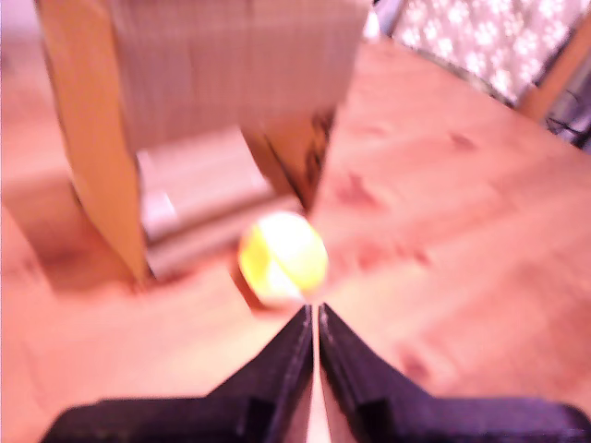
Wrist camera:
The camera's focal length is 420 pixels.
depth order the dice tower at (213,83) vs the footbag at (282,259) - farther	The footbag.
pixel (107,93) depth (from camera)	19.2 cm.
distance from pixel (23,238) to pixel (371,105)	40.3 cm.
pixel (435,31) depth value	68.8 cm.
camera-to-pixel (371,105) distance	52.7 cm.
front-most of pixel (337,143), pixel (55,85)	Pixel (55,85).
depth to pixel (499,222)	39.4 cm.
